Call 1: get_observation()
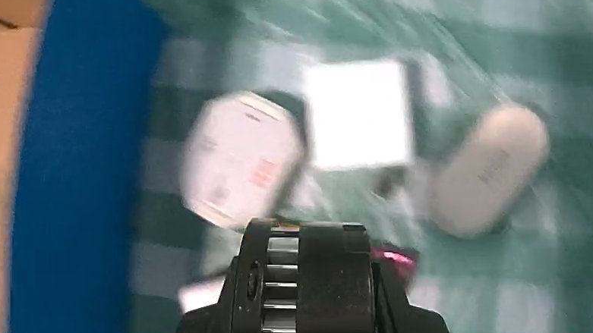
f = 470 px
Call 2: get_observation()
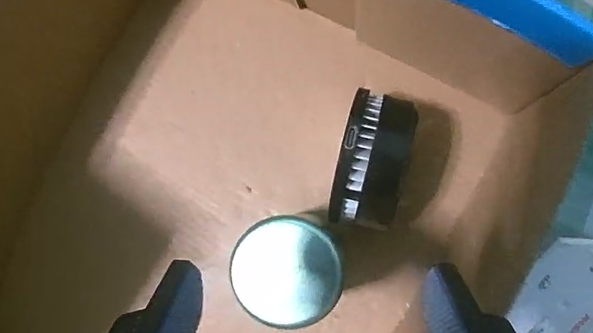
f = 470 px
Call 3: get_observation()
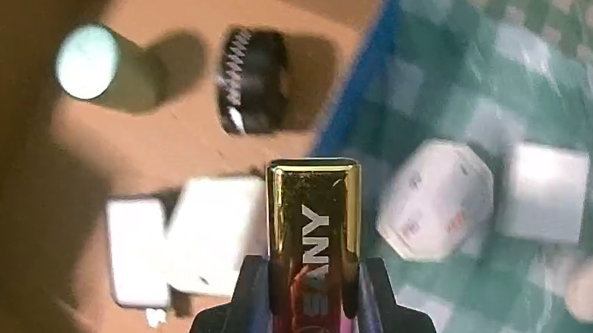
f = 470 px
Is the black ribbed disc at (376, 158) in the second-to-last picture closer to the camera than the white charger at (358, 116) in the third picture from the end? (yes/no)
yes
